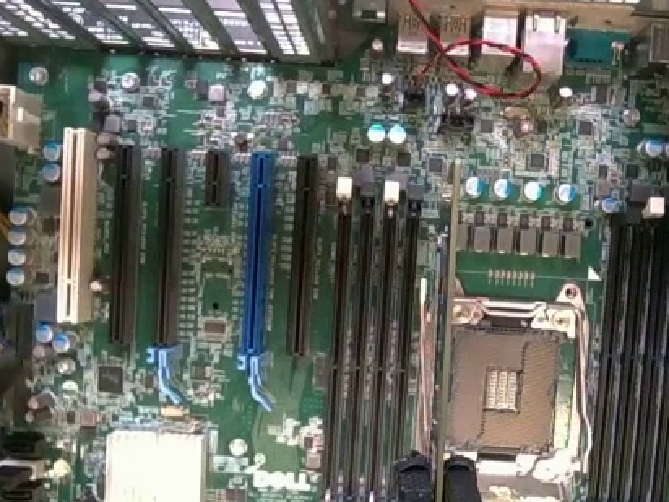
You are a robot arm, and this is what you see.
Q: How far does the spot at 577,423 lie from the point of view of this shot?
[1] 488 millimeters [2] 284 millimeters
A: 2
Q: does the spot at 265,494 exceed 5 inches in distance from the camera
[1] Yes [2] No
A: 1
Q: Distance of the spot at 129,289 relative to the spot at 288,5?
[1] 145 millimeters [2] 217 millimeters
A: 1
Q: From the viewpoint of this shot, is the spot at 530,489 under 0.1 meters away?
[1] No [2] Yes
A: 1
